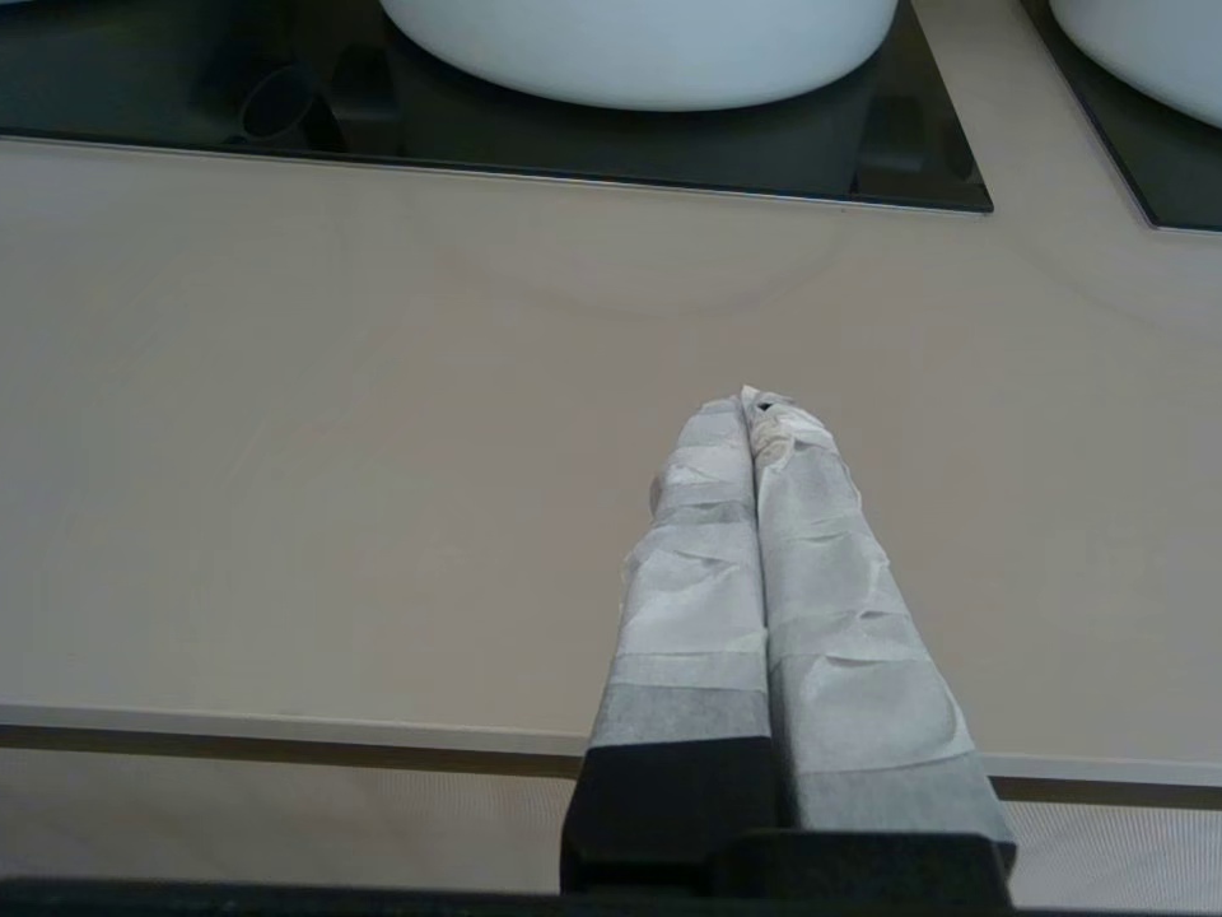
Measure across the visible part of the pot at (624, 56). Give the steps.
Physical size ≈ 23.8 cm
Opposite edges: (435, 56), (870, 56)
Size in the image = 870 − 435 = 435 px
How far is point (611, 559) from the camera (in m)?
0.266
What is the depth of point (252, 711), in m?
0.227
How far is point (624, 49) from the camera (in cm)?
39.1
